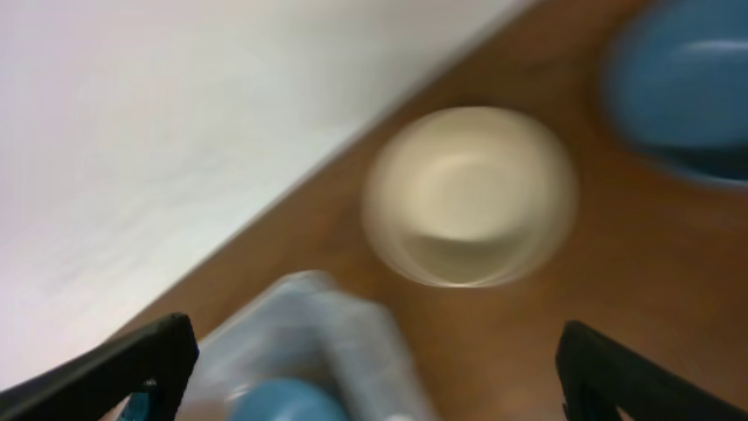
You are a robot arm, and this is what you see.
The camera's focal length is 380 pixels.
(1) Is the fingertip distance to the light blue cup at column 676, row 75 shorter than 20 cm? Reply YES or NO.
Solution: NO
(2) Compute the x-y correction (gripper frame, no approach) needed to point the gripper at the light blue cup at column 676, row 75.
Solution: 27.0 cm right; 4.1 cm up
